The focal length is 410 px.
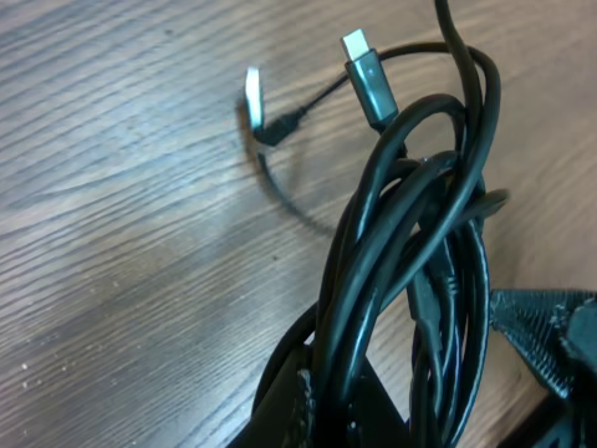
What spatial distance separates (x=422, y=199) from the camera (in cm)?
8.5

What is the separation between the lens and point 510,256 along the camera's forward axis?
1.185ft

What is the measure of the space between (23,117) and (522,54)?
15.84 inches

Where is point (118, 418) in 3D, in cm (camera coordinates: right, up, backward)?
(-11.2, -12.3, -26.5)

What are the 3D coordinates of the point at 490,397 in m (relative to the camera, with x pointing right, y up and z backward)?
(0.177, -0.160, -0.355)

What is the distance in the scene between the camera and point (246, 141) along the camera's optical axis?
0.287 m

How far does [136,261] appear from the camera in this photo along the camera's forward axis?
267mm

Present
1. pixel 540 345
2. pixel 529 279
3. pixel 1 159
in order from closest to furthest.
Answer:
pixel 540 345 → pixel 1 159 → pixel 529 279

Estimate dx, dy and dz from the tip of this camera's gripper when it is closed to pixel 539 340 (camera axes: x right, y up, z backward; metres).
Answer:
(0.131, -0.034, -0.126)

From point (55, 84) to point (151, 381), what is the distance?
192 millimetres

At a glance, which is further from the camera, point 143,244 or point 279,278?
point 279,278

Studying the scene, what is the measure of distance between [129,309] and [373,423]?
23.8 cm

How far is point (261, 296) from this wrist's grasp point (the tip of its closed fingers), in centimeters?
20.0

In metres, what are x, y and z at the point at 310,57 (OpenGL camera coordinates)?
(0.009, 0.124, -0.301)

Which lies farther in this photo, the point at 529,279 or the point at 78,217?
the point at 529,279

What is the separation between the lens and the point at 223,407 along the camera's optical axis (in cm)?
28.4

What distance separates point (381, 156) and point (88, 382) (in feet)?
0.831

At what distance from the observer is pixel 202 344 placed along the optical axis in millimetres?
279

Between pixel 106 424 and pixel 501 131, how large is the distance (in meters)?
0.385

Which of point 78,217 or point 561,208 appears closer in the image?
point 78,217

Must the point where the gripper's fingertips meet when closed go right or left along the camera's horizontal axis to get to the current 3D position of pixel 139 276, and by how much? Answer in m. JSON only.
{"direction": "left", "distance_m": 0.108}

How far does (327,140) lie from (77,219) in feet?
0.570

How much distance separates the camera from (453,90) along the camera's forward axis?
0.339m

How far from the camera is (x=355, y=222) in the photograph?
0.264 ft

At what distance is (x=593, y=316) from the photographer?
6.40 inches

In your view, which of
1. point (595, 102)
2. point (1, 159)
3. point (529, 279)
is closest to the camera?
point (1, 159)

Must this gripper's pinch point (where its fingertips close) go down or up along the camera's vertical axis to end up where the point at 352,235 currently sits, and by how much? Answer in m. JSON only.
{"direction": "up", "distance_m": 0.032}
